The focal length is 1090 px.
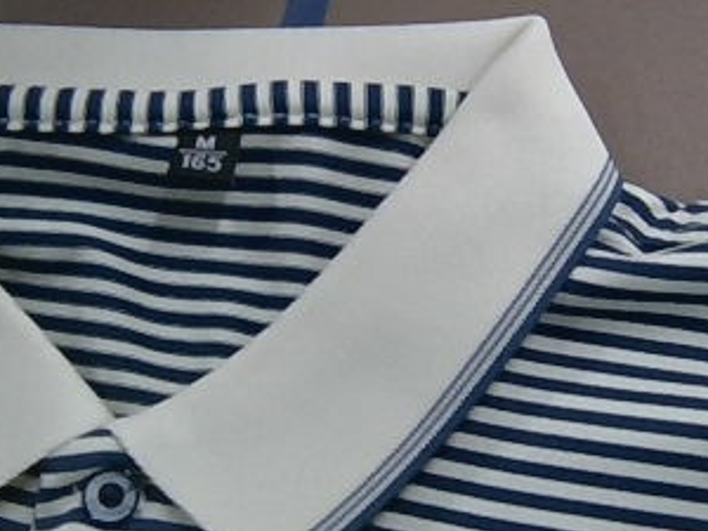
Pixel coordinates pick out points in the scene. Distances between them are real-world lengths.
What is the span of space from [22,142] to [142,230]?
0.032 m

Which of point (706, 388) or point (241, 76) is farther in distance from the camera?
point (241, 76)

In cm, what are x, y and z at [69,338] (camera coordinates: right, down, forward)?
(-6.0, 1.6, 23.3)

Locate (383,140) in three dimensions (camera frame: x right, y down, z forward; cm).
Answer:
(0.6, -2.6, 23.5)

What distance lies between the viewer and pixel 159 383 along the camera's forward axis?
8.99 inches

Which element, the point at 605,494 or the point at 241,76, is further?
the point at 241,76

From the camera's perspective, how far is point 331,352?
220 mm

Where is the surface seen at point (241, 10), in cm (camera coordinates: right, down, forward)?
(-2.6, -5.9, 26.3)

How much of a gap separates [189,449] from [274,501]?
2.1cm

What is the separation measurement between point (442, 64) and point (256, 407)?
84 millimetres

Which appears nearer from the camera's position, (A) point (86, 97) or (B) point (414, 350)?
(B) point (414, 350)

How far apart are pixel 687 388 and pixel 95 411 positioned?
11.9cm

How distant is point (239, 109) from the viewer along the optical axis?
9.27 inches

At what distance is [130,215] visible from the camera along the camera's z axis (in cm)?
23.8

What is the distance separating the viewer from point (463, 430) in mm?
219

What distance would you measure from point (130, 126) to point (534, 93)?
0.281 ft

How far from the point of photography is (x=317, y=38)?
0.804 feet

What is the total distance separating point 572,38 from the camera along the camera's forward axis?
25.4 cm

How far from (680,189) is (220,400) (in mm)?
109

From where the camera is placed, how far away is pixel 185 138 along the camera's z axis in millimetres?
235

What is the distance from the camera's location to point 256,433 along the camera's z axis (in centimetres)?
21.6
